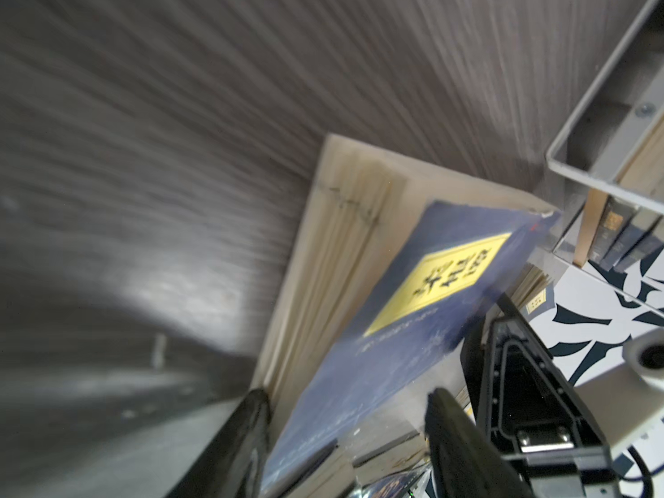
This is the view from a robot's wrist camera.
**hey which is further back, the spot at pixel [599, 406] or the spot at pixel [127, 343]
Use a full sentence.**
When the spot at pixel [599, 406] and the spot at pixel [127, 343] are compared by camera distance, the farther is the spot at pixel [599, 406].

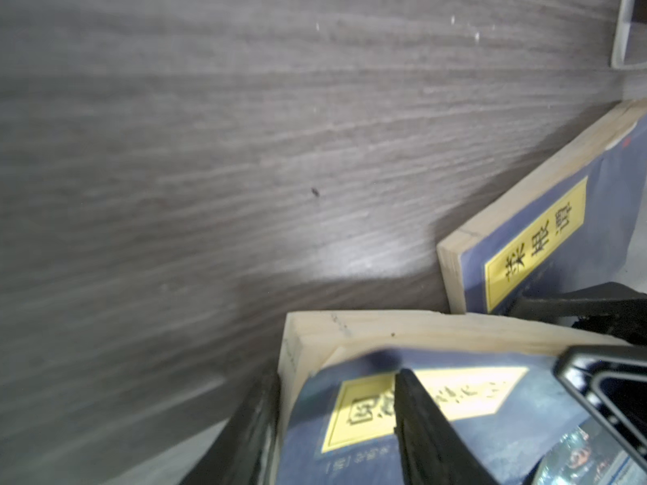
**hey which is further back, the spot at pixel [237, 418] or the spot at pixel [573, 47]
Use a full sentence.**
When the spot at pixel [237, 418] and the spot at pixel [573, 47] are compared by camera distance, the farther is the spot at pixel [573, 47].

